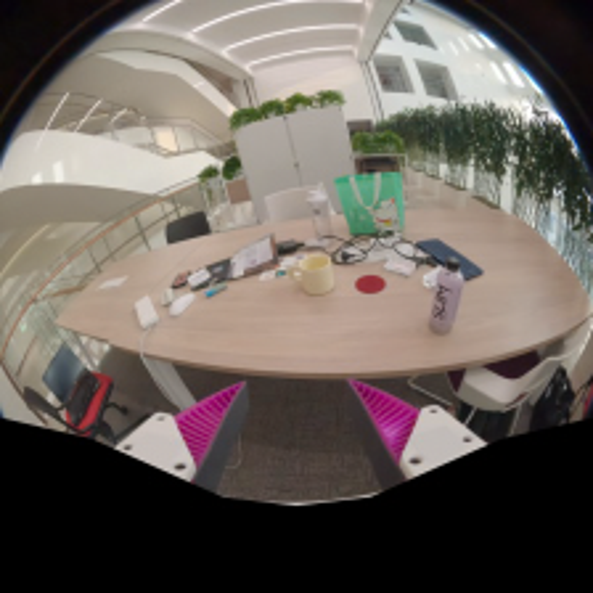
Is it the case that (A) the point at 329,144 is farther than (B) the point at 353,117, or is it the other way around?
(B) the point at 353,117

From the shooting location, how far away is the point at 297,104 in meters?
2.278

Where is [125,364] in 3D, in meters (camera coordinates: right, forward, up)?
(-1.966, 1.994, -0.786)

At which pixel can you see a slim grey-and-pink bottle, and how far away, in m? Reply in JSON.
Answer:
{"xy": [446, 300], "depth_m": 0.409}

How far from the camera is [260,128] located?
8.199 ft

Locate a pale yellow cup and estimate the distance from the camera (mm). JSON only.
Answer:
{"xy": [316, 271], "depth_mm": 626}

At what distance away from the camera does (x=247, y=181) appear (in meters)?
2.991

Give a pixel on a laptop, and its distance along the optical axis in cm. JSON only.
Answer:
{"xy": [234, 263], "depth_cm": 95.4}

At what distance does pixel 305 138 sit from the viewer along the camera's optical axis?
253.2 centimetres

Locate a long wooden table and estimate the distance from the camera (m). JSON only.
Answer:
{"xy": [292, 332], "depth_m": 0.569}

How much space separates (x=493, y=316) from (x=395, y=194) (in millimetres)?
588

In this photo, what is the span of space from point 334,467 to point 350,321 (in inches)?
39.23

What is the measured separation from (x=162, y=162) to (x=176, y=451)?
5.052 m

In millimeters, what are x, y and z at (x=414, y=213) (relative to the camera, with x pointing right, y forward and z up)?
(640, 1102, 452)

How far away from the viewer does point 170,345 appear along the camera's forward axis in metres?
0.613

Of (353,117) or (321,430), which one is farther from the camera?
(353,117)

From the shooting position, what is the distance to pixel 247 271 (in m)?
0.864

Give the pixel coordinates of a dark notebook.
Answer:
(446,258)

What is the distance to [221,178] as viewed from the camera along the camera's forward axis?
3.244m

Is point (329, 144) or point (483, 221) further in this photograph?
point (329, 144)

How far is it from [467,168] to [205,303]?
3.816m

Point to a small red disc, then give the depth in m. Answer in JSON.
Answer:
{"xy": [369, 281], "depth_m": 0.670}

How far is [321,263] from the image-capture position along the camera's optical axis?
689 millimetres
